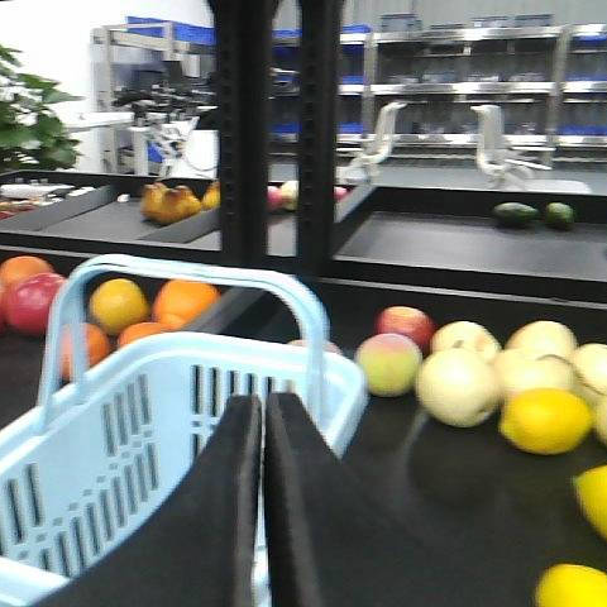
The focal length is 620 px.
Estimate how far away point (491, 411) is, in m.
0.663
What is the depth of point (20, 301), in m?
0.871
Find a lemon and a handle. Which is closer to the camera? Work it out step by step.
Lemon: pixel (544, 420), depth ≈ 59.1 cm
Handle: pixel (302, 302), depth ≈ 35.4 cm
Depths: 35.4 < 59.1
Answer: handle
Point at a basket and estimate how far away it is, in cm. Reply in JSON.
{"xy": [36, 505], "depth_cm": 40.5}
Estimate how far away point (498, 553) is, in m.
0.490
